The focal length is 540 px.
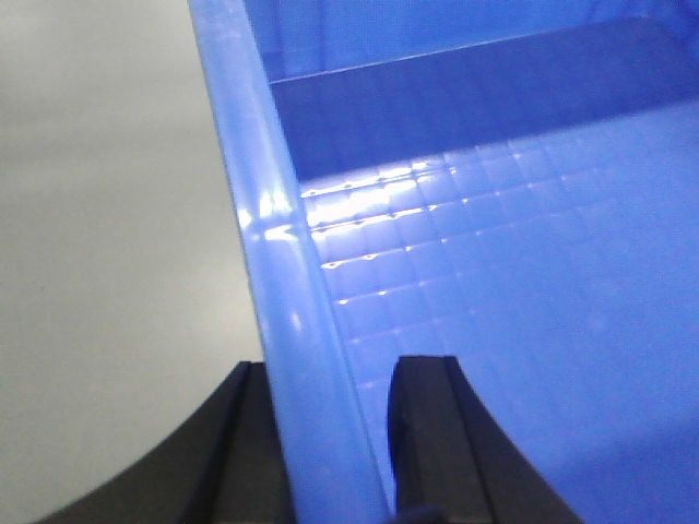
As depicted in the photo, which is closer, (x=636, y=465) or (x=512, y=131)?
(x=636, y=465)

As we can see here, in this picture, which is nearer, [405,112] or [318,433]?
[318,433]

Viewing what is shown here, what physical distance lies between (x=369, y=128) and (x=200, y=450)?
0.265m

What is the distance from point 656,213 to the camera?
30.9cm

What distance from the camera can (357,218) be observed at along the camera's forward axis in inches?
11.85

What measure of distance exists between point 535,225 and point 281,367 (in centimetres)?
20.7

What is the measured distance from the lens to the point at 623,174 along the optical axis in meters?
0.311

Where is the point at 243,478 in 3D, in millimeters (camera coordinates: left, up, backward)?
(14, -35, -80)

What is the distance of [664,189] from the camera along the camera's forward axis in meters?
0.319

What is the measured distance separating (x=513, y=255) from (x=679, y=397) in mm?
100

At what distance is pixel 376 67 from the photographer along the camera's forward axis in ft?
1.141

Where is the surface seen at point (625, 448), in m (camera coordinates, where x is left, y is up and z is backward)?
(-0.129, -0.094, -0.244)

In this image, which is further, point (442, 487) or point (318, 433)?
point (318, 433)

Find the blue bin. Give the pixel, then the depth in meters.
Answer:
(523, 274), 0.266 meters

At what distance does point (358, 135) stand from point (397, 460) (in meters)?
0.245

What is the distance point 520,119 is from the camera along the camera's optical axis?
0.329 meters

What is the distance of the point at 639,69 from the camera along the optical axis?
355 millimetres

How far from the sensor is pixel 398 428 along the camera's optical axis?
0.309ft
